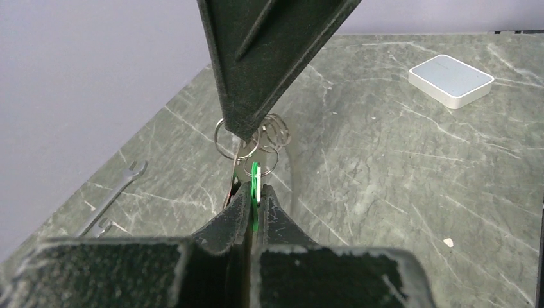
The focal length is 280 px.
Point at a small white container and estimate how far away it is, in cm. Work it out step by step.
Location: (454, 83)
Edge pixels: (416, 66), (481, 96)
Span in the image = √((481 − 416)² + (96 − 66)²) = 72 px
Physical span ≈ 10.9 cm
Distance = focal length × physical span ÷ span in the image = 280 × 10.9 ÷ 72 = 42.4 cm
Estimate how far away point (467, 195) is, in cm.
32.4
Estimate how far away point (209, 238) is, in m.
0.076
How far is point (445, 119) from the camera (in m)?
0.405
